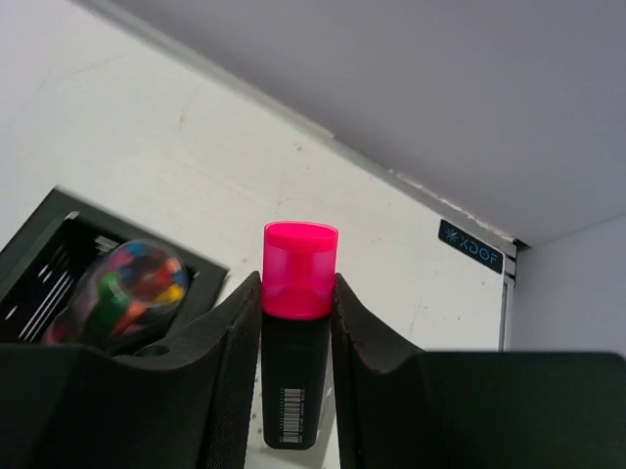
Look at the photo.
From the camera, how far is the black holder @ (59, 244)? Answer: about 20.9 cm
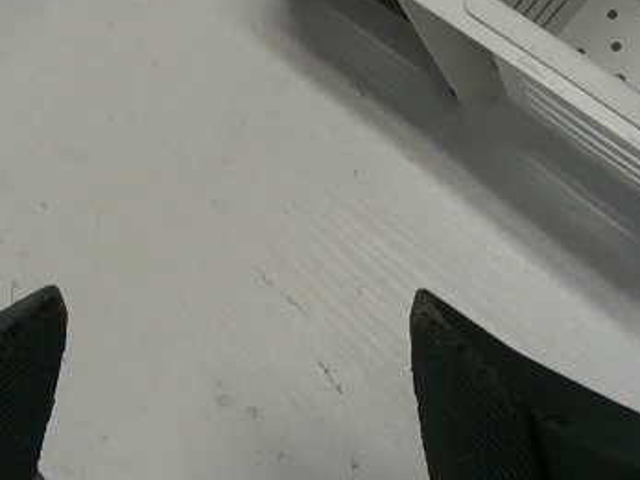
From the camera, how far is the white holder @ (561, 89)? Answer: about 16.8 cm
